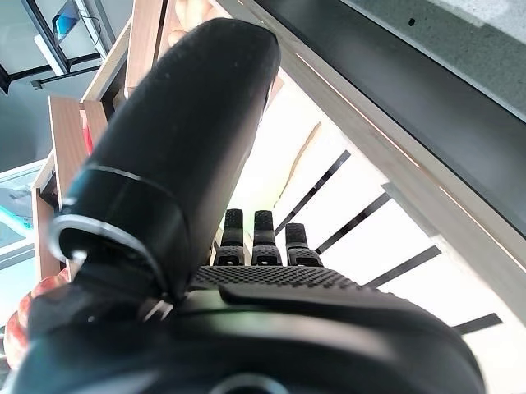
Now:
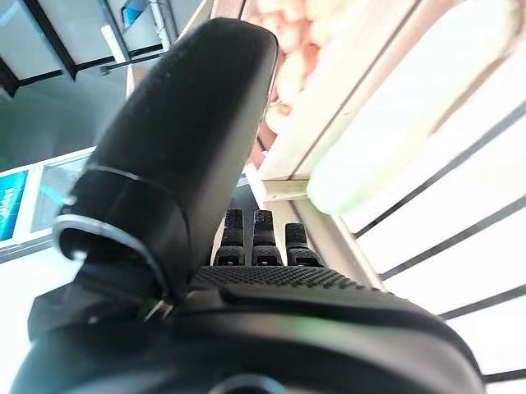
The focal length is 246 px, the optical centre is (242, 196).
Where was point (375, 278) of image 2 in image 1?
hidden
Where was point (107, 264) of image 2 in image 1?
on the gripper
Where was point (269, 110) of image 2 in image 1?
hidden
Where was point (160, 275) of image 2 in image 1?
on the gripper
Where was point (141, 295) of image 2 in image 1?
on the gripper
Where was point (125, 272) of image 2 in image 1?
on the gripper
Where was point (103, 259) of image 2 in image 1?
on the gripper
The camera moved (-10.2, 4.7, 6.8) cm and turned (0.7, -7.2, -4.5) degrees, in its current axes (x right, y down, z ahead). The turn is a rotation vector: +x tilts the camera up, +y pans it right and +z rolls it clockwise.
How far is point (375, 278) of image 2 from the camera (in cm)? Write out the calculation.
Match in image 1: hidden, so can't triangulate
Depth by eye ≈ 40.3 cm
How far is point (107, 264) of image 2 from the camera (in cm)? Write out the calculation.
Match in image 1: it moves with the camera, so can't triangulate
Depth by eye ≈ 5.5 cm
